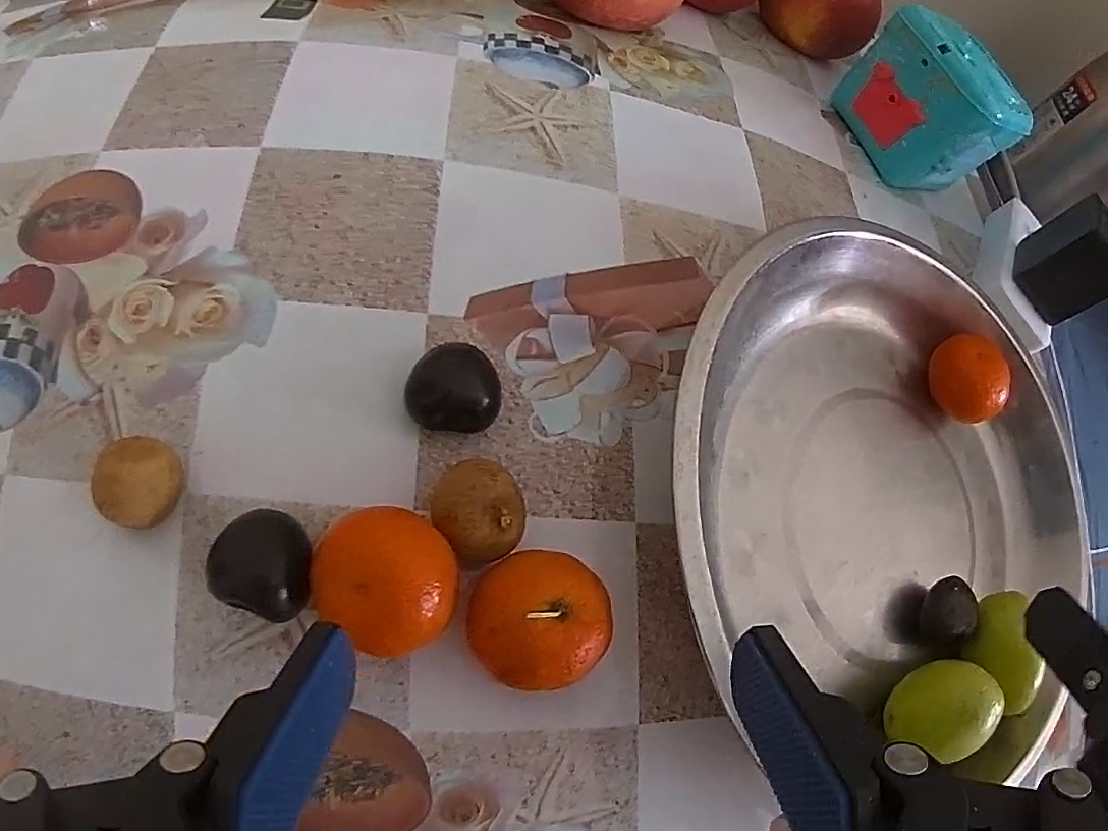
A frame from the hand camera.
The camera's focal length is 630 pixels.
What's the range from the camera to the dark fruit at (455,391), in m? Approximately 0.165 metres.
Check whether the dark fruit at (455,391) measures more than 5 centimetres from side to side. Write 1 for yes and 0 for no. 0
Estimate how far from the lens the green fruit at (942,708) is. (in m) Approximately 0.169 metres.
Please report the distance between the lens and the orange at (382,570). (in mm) Approximately 137 millimetres.
